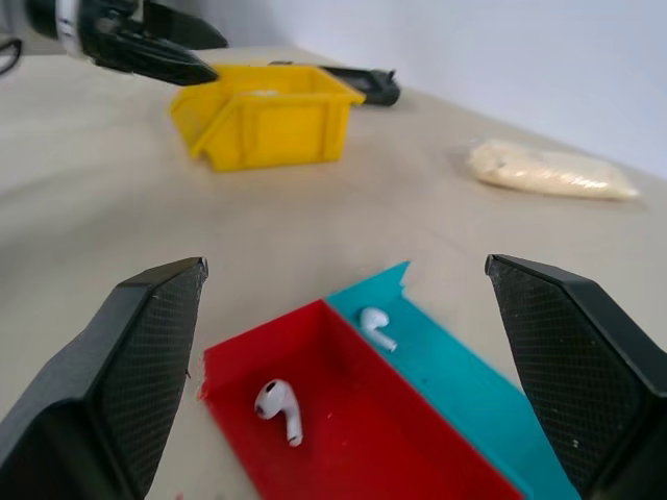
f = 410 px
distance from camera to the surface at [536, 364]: 3 in.
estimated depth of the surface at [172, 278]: 3 in.
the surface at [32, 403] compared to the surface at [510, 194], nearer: The surface at [32, 403].
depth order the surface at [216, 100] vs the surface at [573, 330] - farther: The surface at [216, 100].
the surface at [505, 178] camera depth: 18 in.
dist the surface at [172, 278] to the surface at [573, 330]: 3 in.
